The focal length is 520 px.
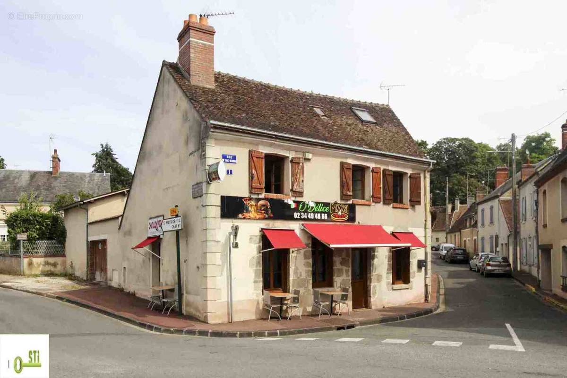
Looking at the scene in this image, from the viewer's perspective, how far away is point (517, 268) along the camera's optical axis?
32938 mm

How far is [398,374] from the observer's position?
7.72 m

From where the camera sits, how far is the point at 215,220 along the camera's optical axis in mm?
13953

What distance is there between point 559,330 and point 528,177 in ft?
74.5

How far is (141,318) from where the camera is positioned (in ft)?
46.9

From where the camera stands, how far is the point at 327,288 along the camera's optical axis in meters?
16.2

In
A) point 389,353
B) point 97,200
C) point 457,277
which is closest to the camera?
point 389,353

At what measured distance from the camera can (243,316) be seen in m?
14.3

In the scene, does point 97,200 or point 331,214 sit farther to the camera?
point 97,200

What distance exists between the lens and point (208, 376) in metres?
7.57

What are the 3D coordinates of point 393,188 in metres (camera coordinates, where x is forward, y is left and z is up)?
(19.06, -4.05, 0.03)

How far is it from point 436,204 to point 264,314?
6638cm

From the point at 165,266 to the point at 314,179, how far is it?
215 inches

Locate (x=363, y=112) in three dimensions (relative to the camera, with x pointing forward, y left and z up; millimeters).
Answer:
(20969, -3217, 3102)

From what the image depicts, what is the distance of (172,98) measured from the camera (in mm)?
16328

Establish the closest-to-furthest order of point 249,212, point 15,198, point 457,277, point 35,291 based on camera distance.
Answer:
point 249,212 < point 35,291 < point 457,277 < point 15,198

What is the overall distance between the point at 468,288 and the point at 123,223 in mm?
15788

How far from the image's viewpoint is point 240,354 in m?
9.61

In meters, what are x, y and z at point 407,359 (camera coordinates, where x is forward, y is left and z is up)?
(8.93, -2.13, -2.93)

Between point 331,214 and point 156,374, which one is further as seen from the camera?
point 331,214

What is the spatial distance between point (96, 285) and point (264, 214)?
10143mm

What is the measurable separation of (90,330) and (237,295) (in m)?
3.87

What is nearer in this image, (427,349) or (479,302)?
(427,349)
